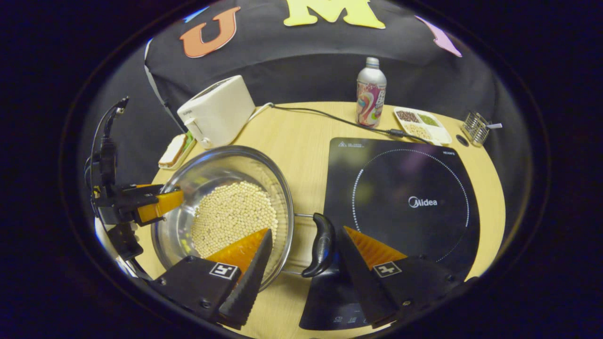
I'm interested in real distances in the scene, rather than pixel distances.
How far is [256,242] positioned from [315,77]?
1.891 ft

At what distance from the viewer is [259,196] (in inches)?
8.95

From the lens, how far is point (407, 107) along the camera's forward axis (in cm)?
45.4

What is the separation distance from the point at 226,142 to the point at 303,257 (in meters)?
0.348

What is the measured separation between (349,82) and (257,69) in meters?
0.349

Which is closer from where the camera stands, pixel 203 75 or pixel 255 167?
pixel 255 167

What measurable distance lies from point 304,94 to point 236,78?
0.906ft

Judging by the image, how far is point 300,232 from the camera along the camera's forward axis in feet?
0.689

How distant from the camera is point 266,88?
507mm

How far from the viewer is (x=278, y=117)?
1.409ft

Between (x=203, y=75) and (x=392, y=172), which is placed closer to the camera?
(x=392, y=172)

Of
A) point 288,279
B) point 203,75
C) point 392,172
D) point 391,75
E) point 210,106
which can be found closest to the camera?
point 288,279

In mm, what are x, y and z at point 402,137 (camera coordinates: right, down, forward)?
(227, -92, 286)

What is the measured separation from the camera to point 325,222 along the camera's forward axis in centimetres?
15.7

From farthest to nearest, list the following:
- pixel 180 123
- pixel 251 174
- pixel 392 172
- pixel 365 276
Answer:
1. pixel 180 123
2. pixel 251 174
3. pixel 392 172
4. pixel 365 276

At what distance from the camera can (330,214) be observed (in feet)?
0.599

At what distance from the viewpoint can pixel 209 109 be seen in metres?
0.268

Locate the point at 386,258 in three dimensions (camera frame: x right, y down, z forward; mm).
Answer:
(56, 65, 75)

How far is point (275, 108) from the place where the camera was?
1.562ft

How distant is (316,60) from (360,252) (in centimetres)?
58.6

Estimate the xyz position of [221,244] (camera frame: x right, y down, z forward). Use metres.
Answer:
(-0.127, 0.127, 0.190)

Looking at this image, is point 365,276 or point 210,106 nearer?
point 365,276

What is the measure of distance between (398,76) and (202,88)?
2.701 ft
